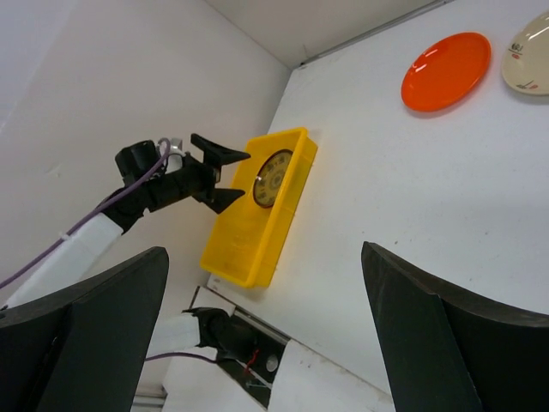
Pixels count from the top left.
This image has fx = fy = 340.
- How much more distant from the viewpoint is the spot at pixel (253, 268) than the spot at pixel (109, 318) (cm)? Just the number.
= 58.5
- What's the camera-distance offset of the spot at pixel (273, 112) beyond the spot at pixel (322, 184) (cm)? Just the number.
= 34.8
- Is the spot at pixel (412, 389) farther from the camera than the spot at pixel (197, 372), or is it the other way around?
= spot at pixel (197, 372)
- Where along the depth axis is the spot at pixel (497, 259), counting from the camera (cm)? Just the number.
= 40.7
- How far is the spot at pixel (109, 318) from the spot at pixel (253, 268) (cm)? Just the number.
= 59.2
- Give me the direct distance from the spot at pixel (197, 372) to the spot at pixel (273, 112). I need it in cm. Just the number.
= 75.7
